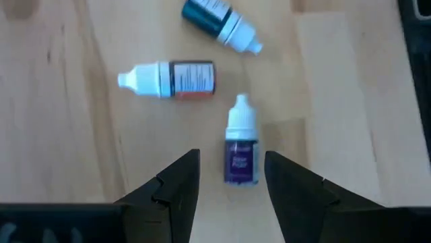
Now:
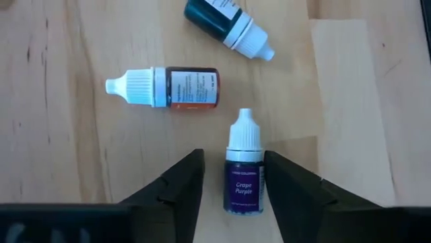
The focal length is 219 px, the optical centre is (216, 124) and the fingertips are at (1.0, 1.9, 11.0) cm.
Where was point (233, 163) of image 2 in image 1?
[231, 141]
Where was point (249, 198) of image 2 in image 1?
[244, 170]
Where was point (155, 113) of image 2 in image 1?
[161, 103]
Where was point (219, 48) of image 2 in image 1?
[214, 43]
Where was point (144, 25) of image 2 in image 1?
[146, 27]
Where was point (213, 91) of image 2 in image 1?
[210, 80]
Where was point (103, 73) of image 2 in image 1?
[113, 69]
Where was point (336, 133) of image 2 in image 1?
[320, 116]
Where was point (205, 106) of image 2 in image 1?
[204, 94]
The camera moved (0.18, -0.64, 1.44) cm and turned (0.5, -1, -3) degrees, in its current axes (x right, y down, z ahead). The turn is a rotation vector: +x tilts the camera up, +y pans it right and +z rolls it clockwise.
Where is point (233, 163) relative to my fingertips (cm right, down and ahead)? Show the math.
Same point in image 1: (231, 141)
Lens distortion: small
With the camera's turn undone = (231, 141) rotated by (-0.5, 1, 3) degrees = (234, 144)
Parallax in y = 144 - 163 = -19 px
Pixels from centre = 144 - 124 = 20 px
Depth = (focal length * move down - pixels from centre * move ahead) / parallax = (219 * (-0.64) - 20 * 1.44) / (-19) = (-140.16 - 28.8) / (-19) = -168.96 / (-19) = 8.9 cm
Right of the camera = (x - centre x) * depth / focal length = (233 - 216) * 8.9 / 219 = 0.7 cm
Down from the camera = (y - centre y) * depth / focal length = (163 - 124) * 8.9 / 219 = 1.6 cm
Offset = (right, down, depth) - fingertips = (0.7, 1.6, 8.9) - (1.0, 1.9, 11.0) = (-0.3, -0.3, -2.1) cm
Between the fingers? yes
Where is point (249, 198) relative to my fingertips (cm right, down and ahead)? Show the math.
Same point in image 1: (244, 170)
Lens distortion: small
With the camera's turn undone = (244, 170) rotated by (-0.5, 1, 3) degrees = (245, 174)
Parallax in y = 174 - 198 = -24 px
Pixels from centre = 174 - 124 = 50 px
Depth = (focal length * move down - pixels from centre * move ahead) / parallax = (219 * (-0.64) - 50 * 1.44) / (-24) = (-140.16 - 72) / (-24) = -212.16 / (-24) = 8.8 cm
Right of the camera = (x - centre x) * depth / focal length = (249 - 216) * 8.8 / 219 = 1.3 cm
Down from the camera = (y - centre y) * depth / focal length = (198 - 124) * 8.8 / 219 = 3.0 cm
Offset = (right, down, depth) - fingertips = (1.3, 3.0, 8.8) - (1.0, 1.9, 11.0) = (0.3, 1.1, -2.2) cm
Between the fingers? yes
